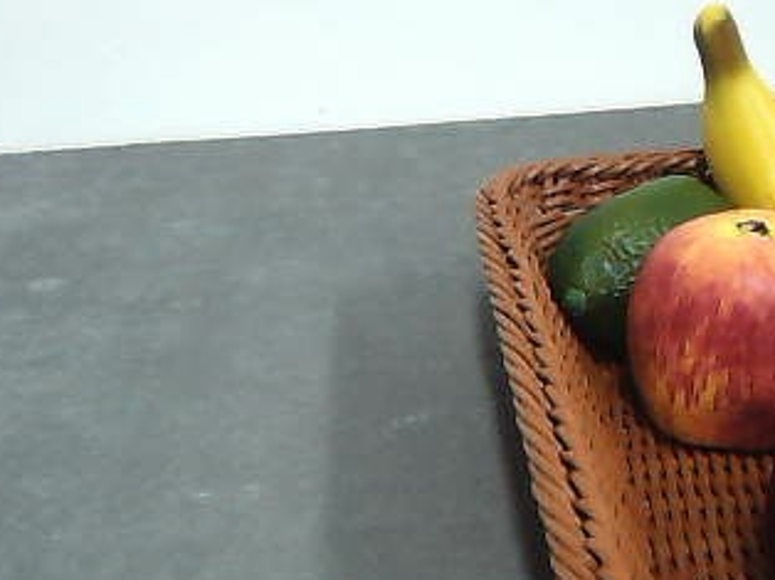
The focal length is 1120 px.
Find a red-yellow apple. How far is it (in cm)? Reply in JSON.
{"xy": [746, 307], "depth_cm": 31.9}
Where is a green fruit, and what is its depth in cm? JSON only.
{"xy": [591, 270], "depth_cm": 38.6}
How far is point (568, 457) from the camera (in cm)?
26.9
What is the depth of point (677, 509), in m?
0.333
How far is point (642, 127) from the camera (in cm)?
67.5
